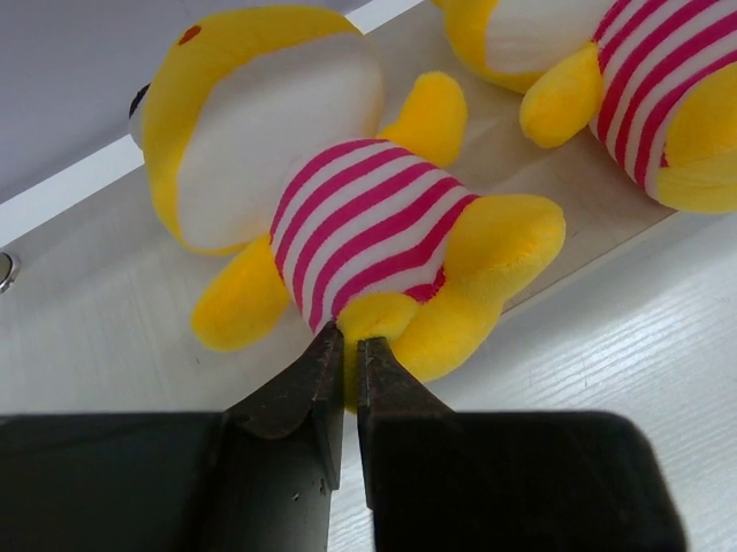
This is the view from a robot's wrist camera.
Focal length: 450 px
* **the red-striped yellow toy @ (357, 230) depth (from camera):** 14.9 cm
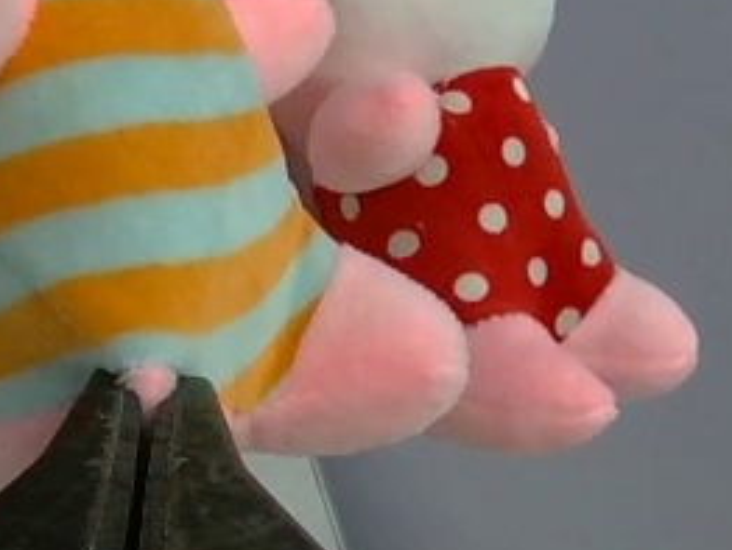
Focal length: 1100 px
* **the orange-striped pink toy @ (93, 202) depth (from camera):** 14.0 cm
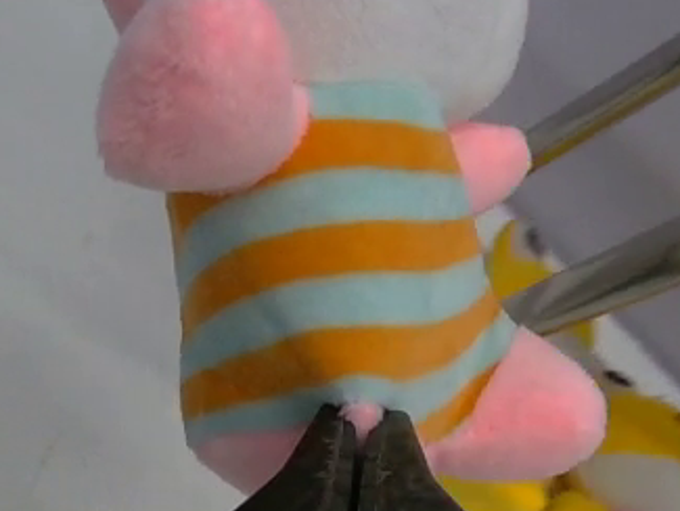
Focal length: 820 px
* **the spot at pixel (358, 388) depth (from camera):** 14.3 cm
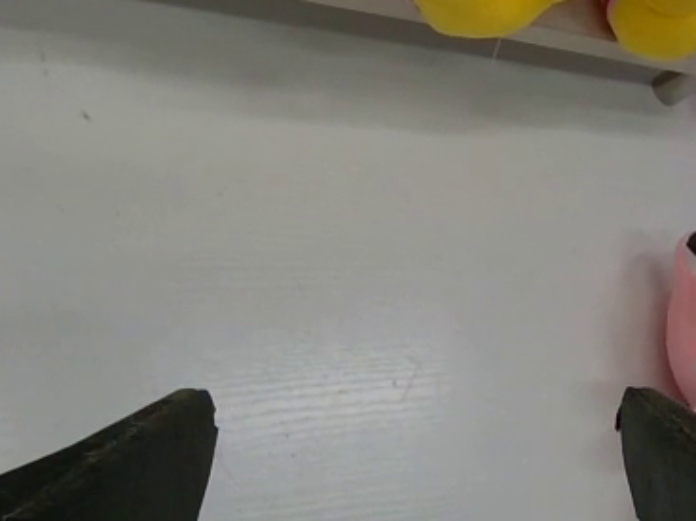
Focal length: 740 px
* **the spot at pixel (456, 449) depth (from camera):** 35.8 cm
